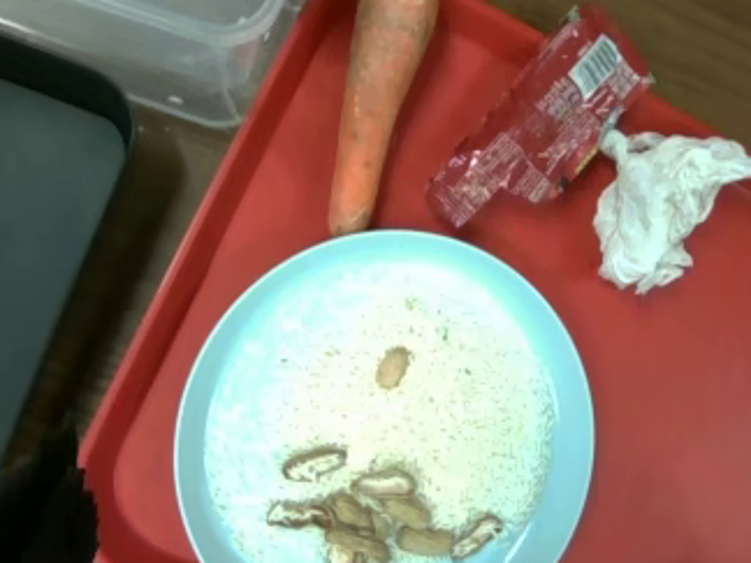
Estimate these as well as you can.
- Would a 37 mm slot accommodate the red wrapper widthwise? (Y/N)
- N
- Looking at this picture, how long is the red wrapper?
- around 126 mm
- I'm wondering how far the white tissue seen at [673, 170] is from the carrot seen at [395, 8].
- around 153 mm
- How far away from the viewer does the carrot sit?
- around 330 mm
